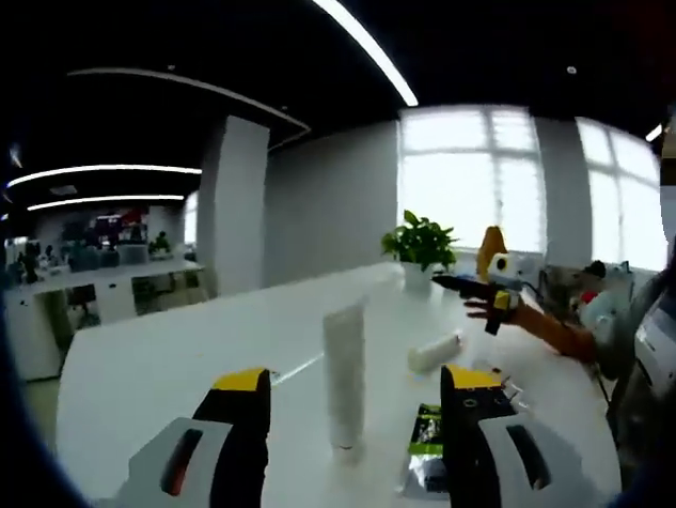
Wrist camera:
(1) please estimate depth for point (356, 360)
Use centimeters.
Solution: Point (356, 360) sits about 18.2 cm away.
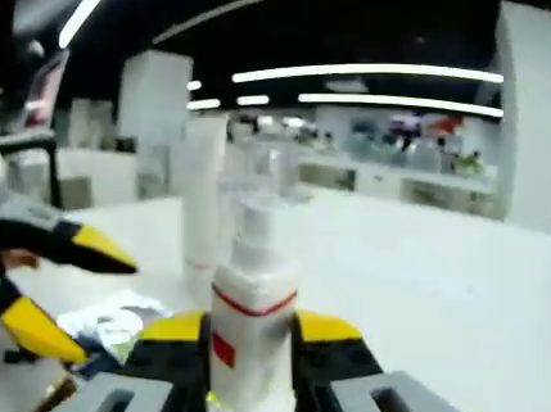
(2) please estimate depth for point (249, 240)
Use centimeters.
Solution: Point (249, 240) sits about 9.3 cm away.
